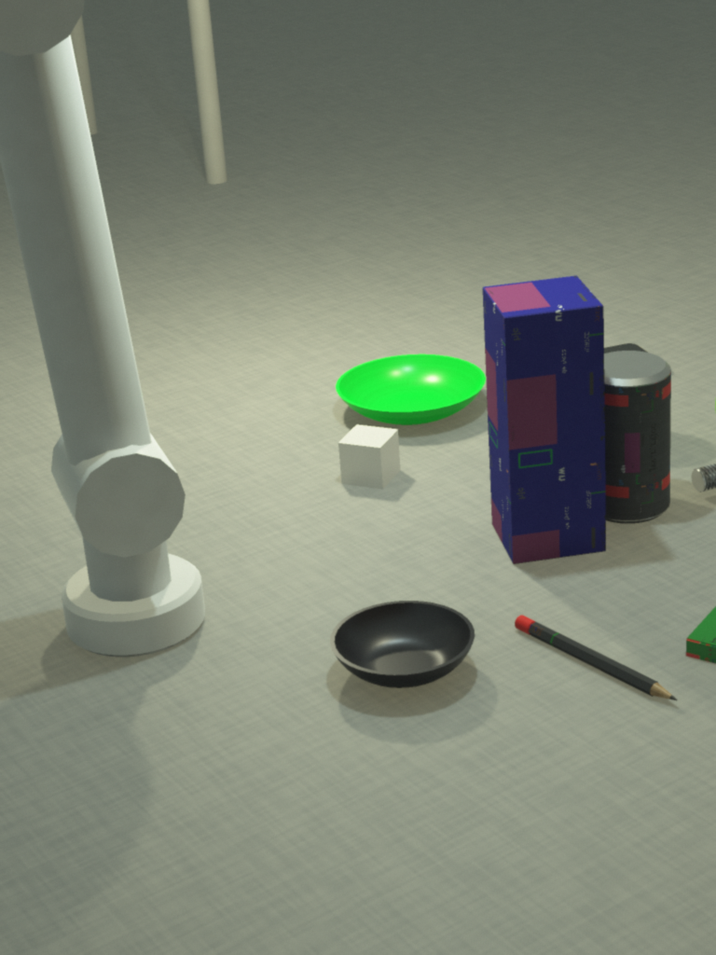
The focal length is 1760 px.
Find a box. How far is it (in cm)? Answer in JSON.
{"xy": [545, 418], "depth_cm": 128.1}
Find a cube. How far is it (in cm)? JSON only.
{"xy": [369, 456], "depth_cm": 145.3}
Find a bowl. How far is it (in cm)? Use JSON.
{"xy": [410, 388], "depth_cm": 163.9}
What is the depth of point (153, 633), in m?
1.24
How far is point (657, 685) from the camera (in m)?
1.15
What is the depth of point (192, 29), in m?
2.25
